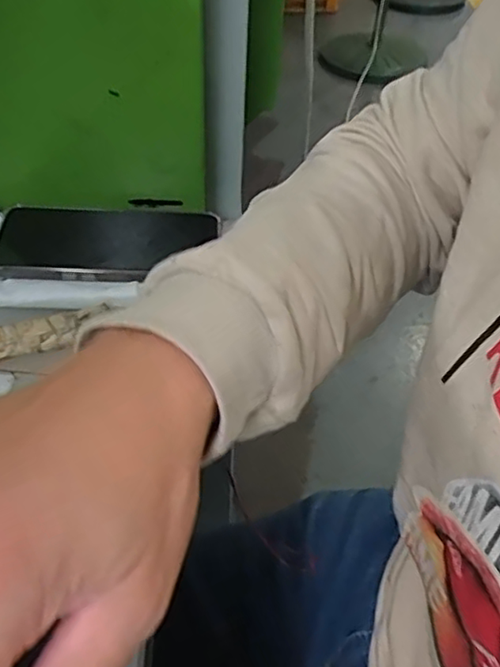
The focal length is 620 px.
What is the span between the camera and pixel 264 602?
0.511 m

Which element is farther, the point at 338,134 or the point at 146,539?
the point at 338,134

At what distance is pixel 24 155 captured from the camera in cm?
49.9

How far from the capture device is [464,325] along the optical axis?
271 millimetres

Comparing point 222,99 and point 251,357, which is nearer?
point 251,357

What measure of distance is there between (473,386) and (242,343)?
0.327 ft

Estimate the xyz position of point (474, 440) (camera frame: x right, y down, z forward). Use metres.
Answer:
(0.092, 0.044, 0.256)

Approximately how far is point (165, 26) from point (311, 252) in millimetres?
241

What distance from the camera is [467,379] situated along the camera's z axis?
264mm

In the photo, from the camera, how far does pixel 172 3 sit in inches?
16.51

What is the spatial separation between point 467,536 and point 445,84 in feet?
0.727

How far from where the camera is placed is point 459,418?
0.875 ft

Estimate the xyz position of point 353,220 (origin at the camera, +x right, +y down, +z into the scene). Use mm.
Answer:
(51, -56, 313)

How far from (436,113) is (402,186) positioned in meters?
0.039

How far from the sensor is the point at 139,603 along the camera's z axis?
185mm

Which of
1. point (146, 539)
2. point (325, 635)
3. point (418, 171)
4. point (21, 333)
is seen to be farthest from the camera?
point (325, 635)

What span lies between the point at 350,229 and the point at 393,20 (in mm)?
2533

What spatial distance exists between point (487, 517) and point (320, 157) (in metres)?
0.210

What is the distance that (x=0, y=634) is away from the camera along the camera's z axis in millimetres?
159

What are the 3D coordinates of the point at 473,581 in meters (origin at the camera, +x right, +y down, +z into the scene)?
(0.093, 0.103, 0.257)

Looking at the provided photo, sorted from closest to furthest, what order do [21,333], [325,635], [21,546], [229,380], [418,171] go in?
[21,546], [229,380], [418,171], [21,333], [325,635]

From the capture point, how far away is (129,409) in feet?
0.672

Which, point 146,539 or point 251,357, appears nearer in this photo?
point 146,539
